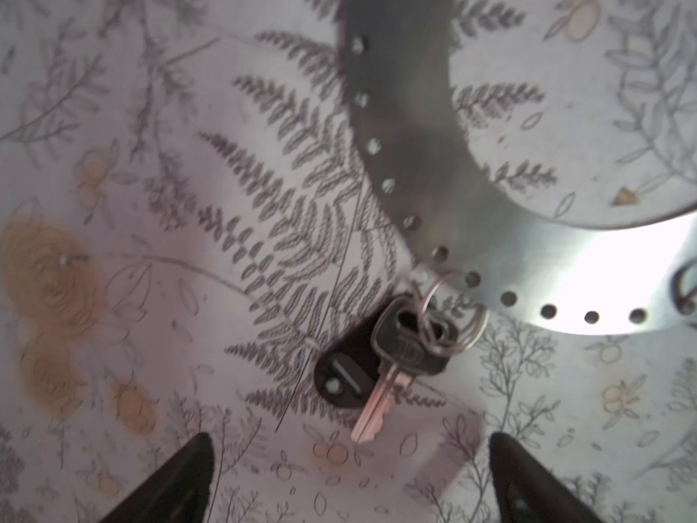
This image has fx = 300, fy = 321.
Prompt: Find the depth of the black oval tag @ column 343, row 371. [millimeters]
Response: 101 millimeters

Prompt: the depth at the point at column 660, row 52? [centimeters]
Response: 7.2 centimeters

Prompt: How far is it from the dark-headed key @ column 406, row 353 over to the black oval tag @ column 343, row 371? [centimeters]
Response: 2.3 centimeters

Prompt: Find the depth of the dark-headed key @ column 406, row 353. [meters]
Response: 0.092 meters

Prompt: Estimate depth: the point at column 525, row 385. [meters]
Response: 0.093 meters

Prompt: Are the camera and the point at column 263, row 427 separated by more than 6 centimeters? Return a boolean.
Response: true

